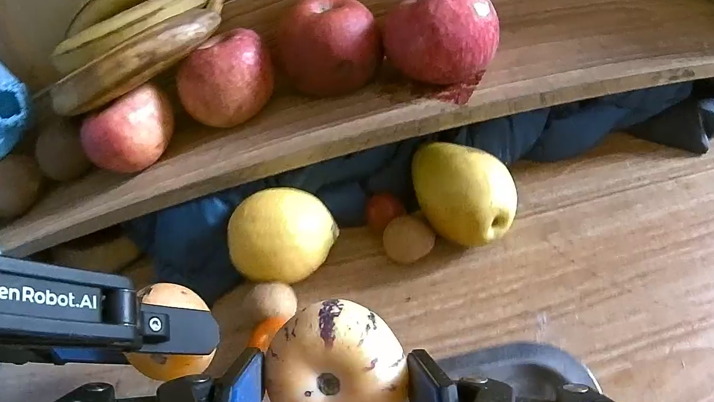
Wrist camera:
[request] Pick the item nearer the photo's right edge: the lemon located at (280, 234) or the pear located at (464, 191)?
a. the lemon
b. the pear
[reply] b. the pear
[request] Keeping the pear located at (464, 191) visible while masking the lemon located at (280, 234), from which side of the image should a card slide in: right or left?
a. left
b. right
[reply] a. left
